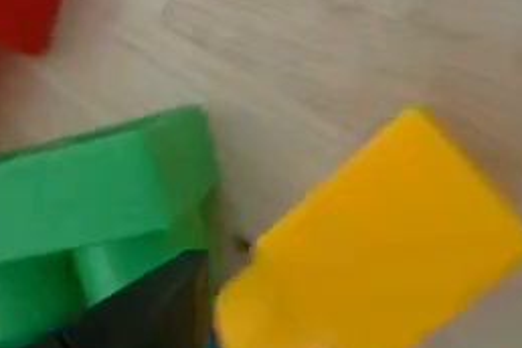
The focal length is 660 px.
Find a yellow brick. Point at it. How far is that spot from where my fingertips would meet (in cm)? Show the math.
Where the fingertips would meet: at (371, 274), depth: about 10.9 cm
Yellow brick: at (365, 253), depth: about 11.8 cm
Ahead = object depth - fingertip depth = 11.8 - 10.9 = 0.9 cm
Right of the fingertips: about 0.0 cm
Down from the fingertips: about -0.2 cm
Distance = sqrt(ahead^2 + right^2 + down^2) = sqrt(0.9^2 + 0.0^2 + (-0.2)^2) = 0.9 cm
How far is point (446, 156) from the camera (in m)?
0.11
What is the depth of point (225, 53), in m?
0.15
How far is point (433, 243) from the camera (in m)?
0.12
